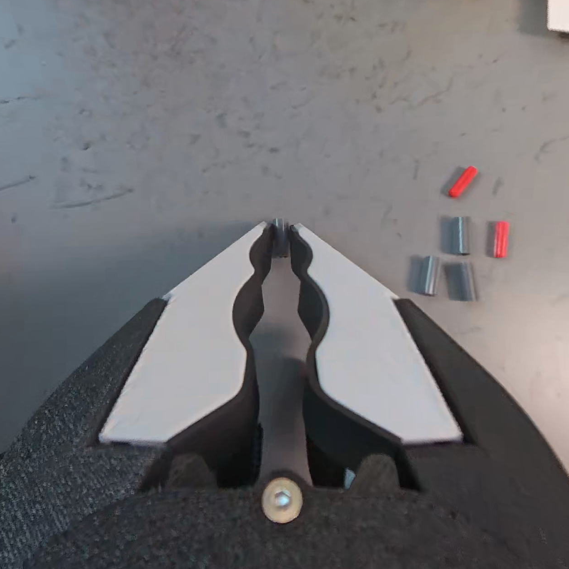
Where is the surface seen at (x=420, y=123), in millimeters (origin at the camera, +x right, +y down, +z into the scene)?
(62, -74, 163)

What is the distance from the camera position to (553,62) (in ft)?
0.550

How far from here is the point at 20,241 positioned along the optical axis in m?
0.151

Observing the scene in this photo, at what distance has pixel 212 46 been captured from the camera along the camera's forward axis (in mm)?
161

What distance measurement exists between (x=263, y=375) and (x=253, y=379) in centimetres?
7.8

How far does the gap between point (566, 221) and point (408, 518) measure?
167mm

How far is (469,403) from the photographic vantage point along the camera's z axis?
0.071 meters

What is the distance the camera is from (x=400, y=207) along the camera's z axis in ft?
0.524

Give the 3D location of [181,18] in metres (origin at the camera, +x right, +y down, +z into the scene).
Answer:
(-0.047, -0.123, 0.162)

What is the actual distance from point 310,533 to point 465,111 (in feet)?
0.589

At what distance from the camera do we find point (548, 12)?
0.528ft

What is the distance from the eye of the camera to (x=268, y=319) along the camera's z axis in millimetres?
154

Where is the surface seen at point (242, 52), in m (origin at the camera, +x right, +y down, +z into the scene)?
(-0.019, -0.107, 0.162)

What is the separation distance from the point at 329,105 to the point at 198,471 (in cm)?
15.5

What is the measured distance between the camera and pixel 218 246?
15.5 cm

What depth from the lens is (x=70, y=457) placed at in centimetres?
6.2
